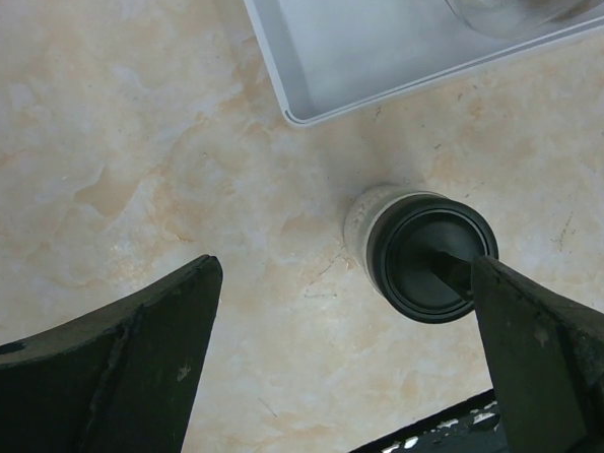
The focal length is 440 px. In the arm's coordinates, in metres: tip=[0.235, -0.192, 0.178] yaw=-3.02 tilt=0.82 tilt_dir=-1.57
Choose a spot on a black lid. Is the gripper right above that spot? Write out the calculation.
Black lid: pixel (427, 224)
Going straight down, the gripper lands at: (312, 224)
Gap right in the image ≈ 0.047 m
Gap up in the image ≈ 0.009 m
Image right, in the arm's axes = (cos(yaw), sin(yaw)) = (cos(-3.02), sin(-3.02)) = (-0.993, -0.121)
Image up, in the arm's axes = (-sin(yaw), cos(yaw)) = (0.121, -0.993)
Move = gap right × image right + gap up × image up = 0.047 × (-0.993, -0.121) + 0.009 × (0.121, -0.993) = (-0.046, -0.015) m
New position = tip + move = (0.235, -0.192) + (-0.046, -0.015) = (0.189, -0.207) m
Distance to move = √((-0.046)² + (-0.015)²) = 0.048 m
Lined up (within 0.02 m)? 0.048 ≥ 0.02, so no
